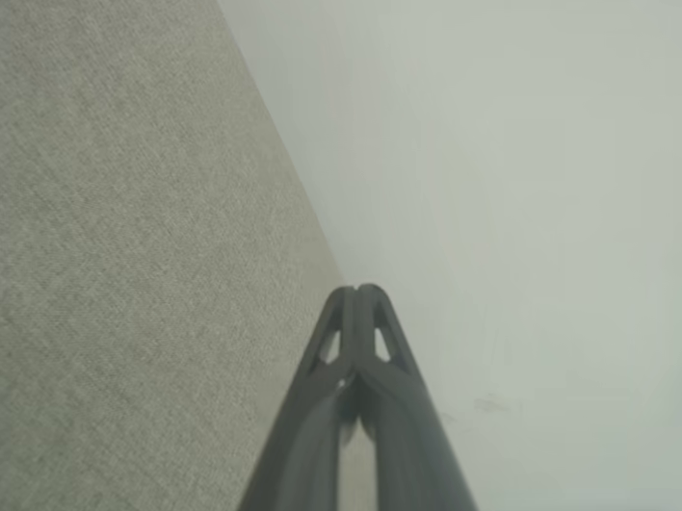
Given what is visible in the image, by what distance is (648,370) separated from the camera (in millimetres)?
713

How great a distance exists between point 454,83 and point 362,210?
0.22m

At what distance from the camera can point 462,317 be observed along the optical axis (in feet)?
2.59

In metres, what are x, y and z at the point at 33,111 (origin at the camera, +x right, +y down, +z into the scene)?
(-0.108, -0.051, 0.174)

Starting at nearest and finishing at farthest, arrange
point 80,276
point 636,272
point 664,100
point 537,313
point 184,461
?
point 80,276 → point 184,461 → point 664,100 → point 636,272 → point 537,313

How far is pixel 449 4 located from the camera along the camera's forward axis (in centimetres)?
52.4

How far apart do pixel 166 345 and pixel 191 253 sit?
4.8 cm

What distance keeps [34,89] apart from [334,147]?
0.50 m

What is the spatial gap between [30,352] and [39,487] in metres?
0.04

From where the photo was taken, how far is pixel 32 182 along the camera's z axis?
169 millimetres

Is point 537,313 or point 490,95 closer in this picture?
point 490,95

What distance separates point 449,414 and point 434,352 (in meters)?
0.17

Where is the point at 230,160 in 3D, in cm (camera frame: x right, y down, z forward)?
(-6.5, -5.7, 28.8)

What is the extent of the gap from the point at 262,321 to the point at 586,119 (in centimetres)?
48.4

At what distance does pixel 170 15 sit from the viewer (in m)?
0.26

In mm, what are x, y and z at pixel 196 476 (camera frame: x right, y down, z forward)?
(-65, 100, 215)

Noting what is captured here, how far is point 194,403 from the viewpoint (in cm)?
22.1

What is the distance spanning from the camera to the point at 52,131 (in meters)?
0.18

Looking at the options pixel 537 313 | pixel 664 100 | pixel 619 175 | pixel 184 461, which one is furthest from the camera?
pixel 537 313

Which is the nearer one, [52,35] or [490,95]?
[52,35]

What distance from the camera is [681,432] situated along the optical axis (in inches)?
29.57

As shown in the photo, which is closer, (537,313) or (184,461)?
(184,461)

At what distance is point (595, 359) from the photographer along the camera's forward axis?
29.16 inches
